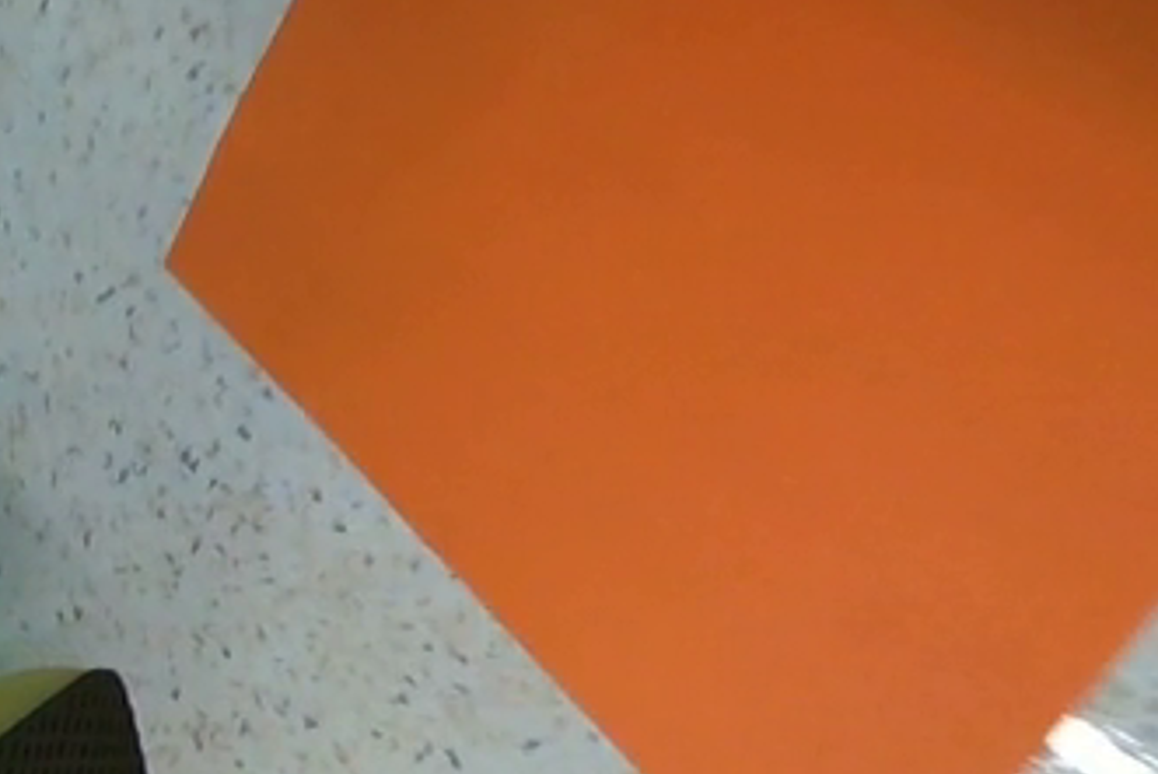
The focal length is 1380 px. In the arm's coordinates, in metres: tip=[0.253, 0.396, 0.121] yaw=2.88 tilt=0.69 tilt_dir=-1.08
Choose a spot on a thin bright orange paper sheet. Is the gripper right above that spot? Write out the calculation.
Thin bright orange paper sheet: at (900, 47)
Spot straight below the gripper: (1118, 492)
Offset right in the image ~ -0.031 m
Offset up in the image ~ 0.064 m
Image right, in the arm's axes = (cos(yaw), sin(yaw)) = (cos(2.88), sin(2.88)) = (-0.966, 0.259)
Image up, in the arm's axes = (-sin(yaw), cos(yaw)) = (-0.259, -0.966)
Move = offset right * image right + offset up * image up = -0.031 * (-0.966, 0.259) + 0.064 * (-0.259, -0.966) = (0.013, -0.070) m
Target = tip + move = (0.253, 0.396) + (0.013, -0.070) = (0.266, 0.326) m
Length of the move = sqrt(0.013**2 + (-0.070)**2) = 0.071 m
Lined up (within 0.02 m)? 0.071 >= 0.02, so no
